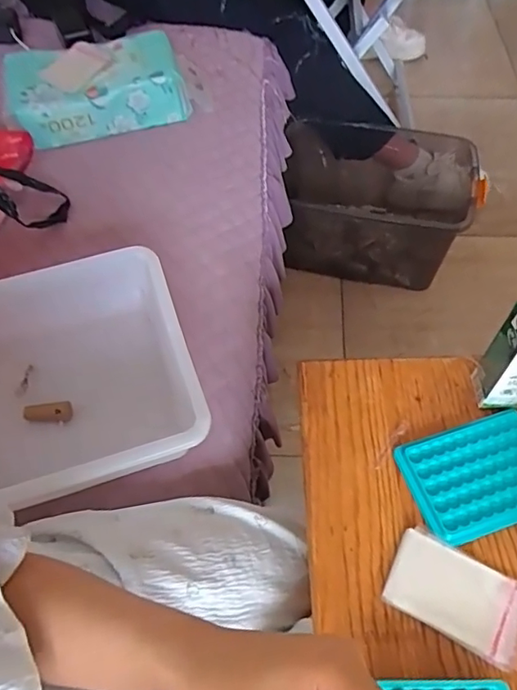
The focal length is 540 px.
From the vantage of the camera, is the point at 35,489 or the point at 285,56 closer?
the point at 35,489

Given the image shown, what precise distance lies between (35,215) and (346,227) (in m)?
0.710

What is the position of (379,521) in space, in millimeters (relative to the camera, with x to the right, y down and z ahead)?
(107, 156, 485)

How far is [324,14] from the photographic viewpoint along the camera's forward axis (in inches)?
46.26

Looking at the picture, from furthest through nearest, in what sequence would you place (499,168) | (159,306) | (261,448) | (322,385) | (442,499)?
(499,168), (261,448), (159,306), (322,385), (442,499)

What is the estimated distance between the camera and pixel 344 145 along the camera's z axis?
1.320 metres

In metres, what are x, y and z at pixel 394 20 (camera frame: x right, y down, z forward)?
(0.461, -1.098, 1.806)

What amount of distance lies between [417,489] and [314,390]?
0.137 m

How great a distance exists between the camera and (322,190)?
142.5cm

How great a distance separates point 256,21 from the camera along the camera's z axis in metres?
1.144

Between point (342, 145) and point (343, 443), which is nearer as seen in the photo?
point (343, 443)

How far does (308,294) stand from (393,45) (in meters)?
1.100

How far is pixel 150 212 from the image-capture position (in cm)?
77.3

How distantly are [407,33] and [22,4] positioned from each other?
51.46 inches

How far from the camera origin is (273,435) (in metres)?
0.786

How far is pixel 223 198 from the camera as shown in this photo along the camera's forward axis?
2.732ft

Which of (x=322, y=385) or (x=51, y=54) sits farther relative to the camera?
(x=51, y=54)

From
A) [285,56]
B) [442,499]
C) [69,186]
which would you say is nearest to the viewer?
[442,499]

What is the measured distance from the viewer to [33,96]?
791mm

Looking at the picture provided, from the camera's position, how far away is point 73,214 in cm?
77.0

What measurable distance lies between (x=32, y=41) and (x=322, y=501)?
3.088 feet

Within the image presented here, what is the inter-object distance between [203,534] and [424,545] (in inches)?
8.21

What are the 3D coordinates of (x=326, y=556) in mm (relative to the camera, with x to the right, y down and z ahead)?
(59, 182, 474)
